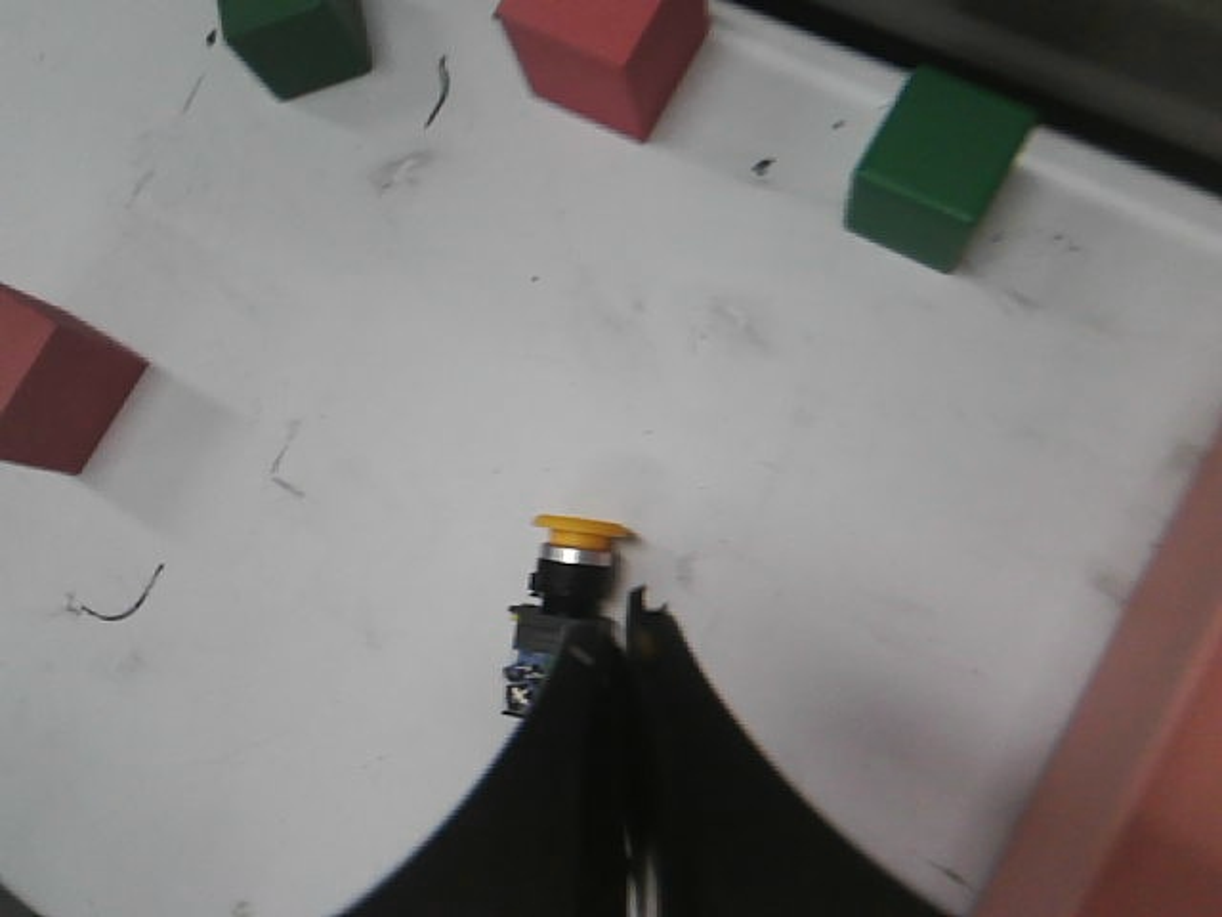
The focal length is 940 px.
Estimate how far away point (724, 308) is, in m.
0.40
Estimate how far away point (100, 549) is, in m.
0.42
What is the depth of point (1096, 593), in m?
0.35
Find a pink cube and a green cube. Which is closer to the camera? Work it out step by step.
Pink cube: at (65, 377), depth ≈ 39.3 cm
Green cube: at (930, 170), depth ≈ 34.1 cm
Depths: 34.1 < 39.3
Answer: green cube
